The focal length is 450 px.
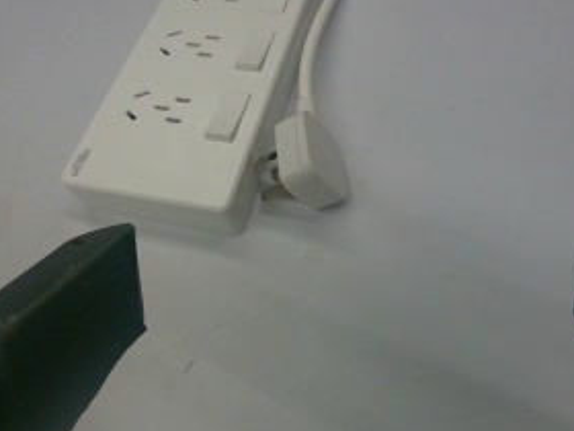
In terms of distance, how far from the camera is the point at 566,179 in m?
0.196

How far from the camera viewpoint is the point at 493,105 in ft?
0.726

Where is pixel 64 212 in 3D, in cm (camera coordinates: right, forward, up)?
(-11.2, 23.3, 0.2)

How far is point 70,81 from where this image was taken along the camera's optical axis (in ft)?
0.918

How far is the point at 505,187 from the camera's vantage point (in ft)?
0.653

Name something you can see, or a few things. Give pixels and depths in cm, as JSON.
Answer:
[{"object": "white plug", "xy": [312, 163], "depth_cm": 18.2}]

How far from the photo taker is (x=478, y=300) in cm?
17.8

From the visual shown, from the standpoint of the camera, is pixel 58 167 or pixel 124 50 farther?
pixel 124 50

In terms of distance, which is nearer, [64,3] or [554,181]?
[554,181]

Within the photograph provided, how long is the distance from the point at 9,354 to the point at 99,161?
0.541 ft

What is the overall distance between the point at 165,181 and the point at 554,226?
172 millimetres

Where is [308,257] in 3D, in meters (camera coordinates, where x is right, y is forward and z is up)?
(0.010, 0.199, -0.019)

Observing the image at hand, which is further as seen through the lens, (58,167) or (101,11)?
(101,11)

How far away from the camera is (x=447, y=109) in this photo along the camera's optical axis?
224 millimetres

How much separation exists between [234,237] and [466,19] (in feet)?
0.603

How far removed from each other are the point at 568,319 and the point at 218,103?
17.9 cm

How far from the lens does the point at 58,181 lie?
24.3 centimetres

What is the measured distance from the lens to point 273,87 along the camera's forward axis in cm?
21.8
